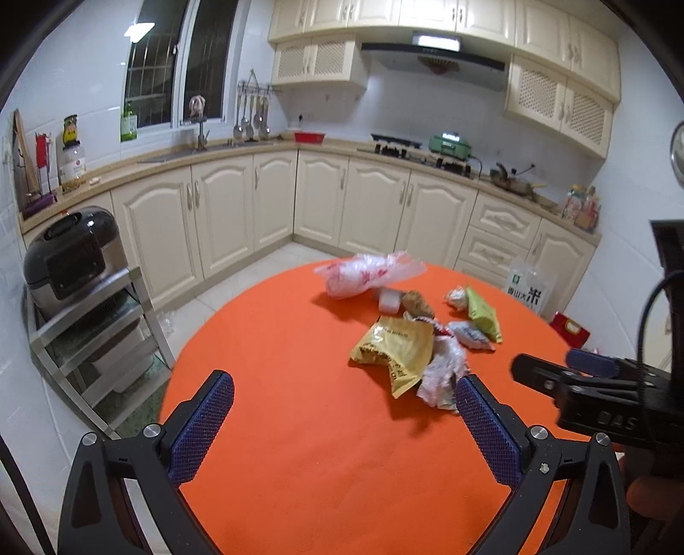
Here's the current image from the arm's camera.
<question>Of the silver wrapper at pixel (470, 335) and the round orange table at pixel (299, 427), which lies nearer to the camera?</question>
<answer>The round orange table is the nearer one.</answer>
<question>How far into the scene is pixel (526, 174), counting from the camera?</question>
<answer>It's 4.9 feet away.</answer>
<question>camera distance: pixel (233, 278) less than pixel (178, 301)?</question>
<answer>No</answer>
<question>what depth is pixel (450, 156) at</question>
<answer>Depth: 4.7 feet.</answer>
